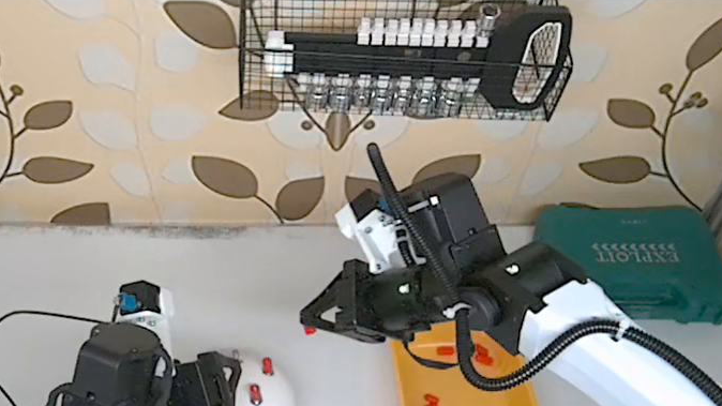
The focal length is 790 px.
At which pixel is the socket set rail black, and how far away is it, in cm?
(517, 58), 85.5 cm
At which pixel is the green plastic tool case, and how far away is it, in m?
(656, 261), 1.119 m
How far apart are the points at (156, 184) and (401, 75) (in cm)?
46.5
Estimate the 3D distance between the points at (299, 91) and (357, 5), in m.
0.16
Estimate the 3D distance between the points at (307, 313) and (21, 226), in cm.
63.2
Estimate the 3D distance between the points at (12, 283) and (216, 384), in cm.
59.5
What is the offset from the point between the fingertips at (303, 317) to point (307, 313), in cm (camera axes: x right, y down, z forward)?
0.4, -0.5, -1.3
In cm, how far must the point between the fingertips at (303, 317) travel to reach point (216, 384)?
13.2
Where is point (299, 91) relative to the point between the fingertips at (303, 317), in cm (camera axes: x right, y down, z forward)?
-0.3, -25.2, 6.5
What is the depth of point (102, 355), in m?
0.60
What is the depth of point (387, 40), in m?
0.84
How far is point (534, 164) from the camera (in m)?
1.17
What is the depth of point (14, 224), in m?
1.24
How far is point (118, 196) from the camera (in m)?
1.22
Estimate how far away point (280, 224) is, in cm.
126.6
